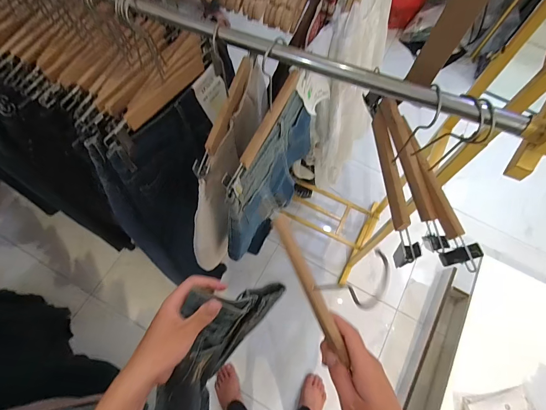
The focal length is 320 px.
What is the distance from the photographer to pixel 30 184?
0.887 meters

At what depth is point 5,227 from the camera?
4.700ft

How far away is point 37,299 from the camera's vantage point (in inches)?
51.22

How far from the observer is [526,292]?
1.070 metres

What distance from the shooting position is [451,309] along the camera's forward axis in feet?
4.398

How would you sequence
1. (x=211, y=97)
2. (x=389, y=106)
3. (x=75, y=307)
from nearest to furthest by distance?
1. (x=389, y=106)
2. (x=211, y=97)
3. (x=75, y=307)

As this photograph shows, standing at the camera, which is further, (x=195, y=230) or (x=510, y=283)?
(x=510, y=283)

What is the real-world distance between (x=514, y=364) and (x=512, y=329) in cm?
10.3

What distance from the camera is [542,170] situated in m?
1.499

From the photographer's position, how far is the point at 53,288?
1.304 metres

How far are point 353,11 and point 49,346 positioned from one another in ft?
4.503

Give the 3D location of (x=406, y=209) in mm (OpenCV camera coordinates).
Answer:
(187, 6, 442)

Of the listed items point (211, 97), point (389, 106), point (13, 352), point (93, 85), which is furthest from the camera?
point (13, 352)

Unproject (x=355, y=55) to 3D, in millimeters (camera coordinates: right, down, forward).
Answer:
(196, -355, 748)

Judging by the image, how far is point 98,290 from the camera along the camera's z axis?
4.353 feet

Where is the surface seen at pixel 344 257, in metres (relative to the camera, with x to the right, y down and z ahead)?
(0.323, 0.238, 1.432)

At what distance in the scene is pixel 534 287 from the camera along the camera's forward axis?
108.6cm

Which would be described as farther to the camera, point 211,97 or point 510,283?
point 510,283

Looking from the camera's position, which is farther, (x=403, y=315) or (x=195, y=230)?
(x=403, y=315)

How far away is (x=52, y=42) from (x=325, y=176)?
0.879m

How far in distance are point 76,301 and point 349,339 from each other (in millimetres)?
1327

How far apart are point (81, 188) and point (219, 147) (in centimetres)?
69.8

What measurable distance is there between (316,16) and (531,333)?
1161 mm
